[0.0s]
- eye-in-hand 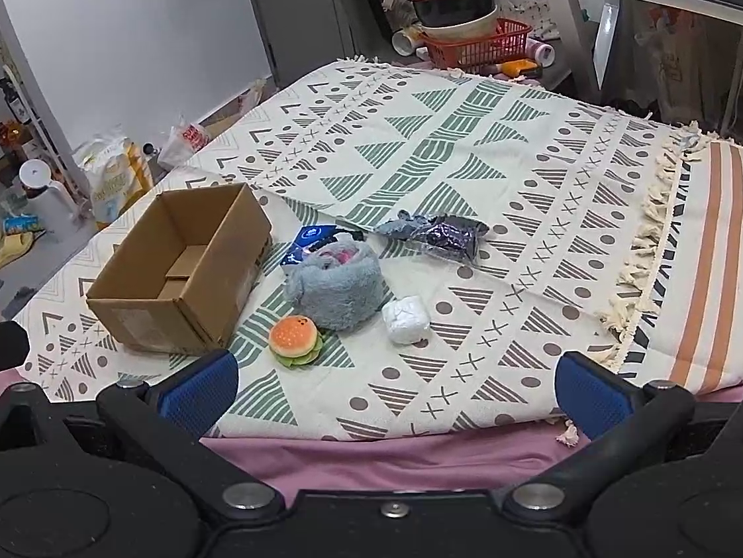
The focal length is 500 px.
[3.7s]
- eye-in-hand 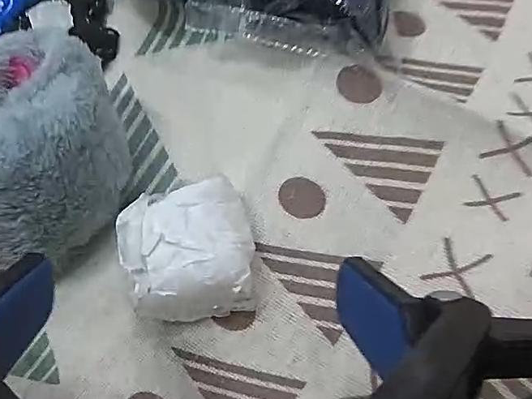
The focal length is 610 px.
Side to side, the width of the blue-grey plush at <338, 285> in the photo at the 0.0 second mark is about 98 millimeters.
